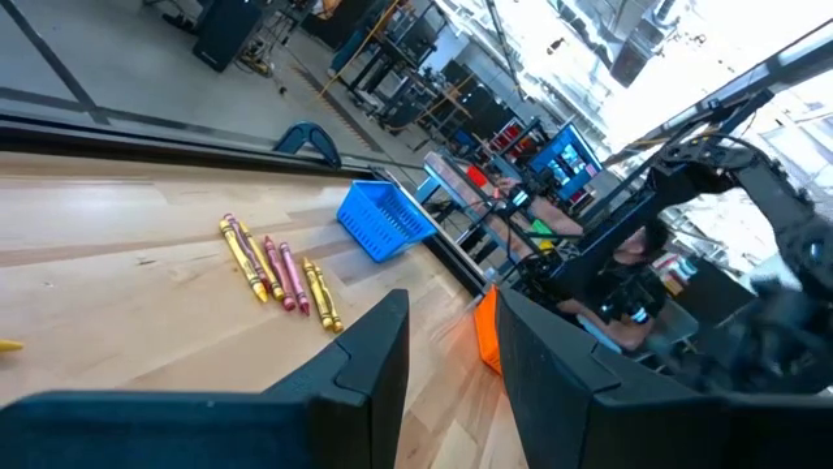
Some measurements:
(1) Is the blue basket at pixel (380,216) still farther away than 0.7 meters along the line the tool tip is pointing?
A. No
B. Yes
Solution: A.
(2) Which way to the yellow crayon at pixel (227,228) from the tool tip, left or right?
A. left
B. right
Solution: A.
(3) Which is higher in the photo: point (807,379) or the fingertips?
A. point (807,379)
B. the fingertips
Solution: B.
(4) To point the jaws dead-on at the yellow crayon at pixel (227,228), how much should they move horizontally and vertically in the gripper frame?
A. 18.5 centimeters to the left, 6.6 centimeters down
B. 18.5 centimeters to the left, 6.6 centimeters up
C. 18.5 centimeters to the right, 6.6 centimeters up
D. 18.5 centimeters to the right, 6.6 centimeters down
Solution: A.
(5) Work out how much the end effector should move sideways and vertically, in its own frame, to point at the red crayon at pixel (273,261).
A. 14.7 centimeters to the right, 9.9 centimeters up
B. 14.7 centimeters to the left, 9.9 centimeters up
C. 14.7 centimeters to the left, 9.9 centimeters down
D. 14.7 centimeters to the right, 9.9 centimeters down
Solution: C.
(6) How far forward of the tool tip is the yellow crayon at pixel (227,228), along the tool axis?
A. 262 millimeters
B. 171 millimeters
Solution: A.
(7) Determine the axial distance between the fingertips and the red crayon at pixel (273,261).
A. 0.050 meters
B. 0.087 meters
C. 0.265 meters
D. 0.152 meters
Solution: C.
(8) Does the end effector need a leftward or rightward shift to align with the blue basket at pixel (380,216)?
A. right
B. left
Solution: B.
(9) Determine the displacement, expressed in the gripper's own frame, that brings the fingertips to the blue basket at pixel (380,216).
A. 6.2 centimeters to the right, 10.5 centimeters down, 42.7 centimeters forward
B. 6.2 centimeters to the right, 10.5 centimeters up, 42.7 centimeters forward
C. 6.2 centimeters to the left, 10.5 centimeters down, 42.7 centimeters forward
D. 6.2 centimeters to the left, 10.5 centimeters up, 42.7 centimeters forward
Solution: C.
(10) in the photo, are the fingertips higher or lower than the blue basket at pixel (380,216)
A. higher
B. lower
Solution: B.
